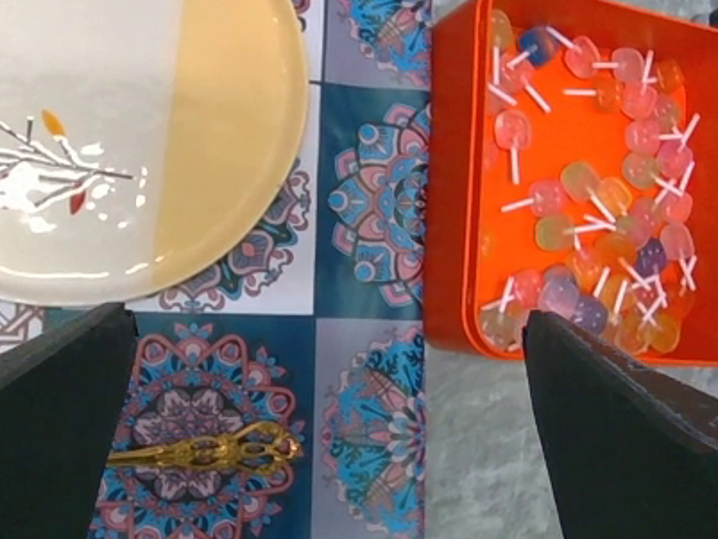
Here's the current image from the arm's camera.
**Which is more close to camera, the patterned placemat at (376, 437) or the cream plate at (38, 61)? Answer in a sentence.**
Of the patterned placemat at (376, 437) and the cream plate at (38, 61), the camera is closer to the cream plate.

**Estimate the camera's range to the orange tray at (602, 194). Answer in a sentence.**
Measured from the camera, the orange tray at (602, 194) is 0.405 m away.

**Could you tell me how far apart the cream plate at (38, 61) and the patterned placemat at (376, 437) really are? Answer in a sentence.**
The actual distance between the cream plate at (38, 61) and the patterned placemat at (376, 437) is close to 0.233 m.

